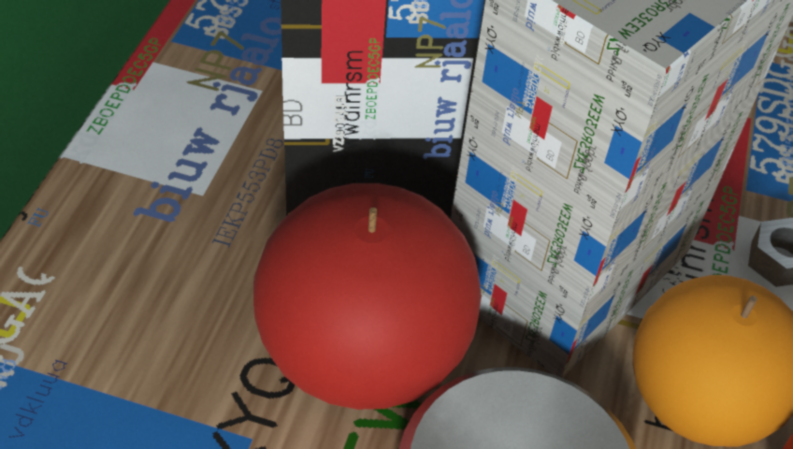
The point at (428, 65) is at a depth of 389 millimetres.
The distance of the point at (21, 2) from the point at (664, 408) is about 1294 millimetres.
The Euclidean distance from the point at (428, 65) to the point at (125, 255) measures 156 millimetres.
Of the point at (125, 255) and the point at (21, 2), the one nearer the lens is the point at (125, 255).
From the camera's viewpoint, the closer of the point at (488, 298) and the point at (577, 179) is the point at (577, 179).
